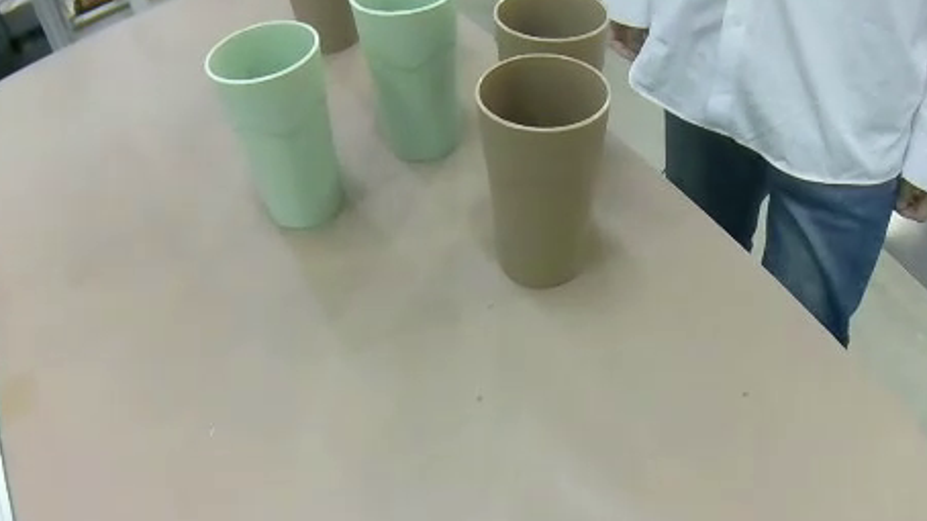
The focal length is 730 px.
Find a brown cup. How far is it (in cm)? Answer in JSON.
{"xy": [544, 168], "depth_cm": 44.8}
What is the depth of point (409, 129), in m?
0.63
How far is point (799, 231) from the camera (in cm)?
76.8
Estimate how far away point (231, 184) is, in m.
0.67
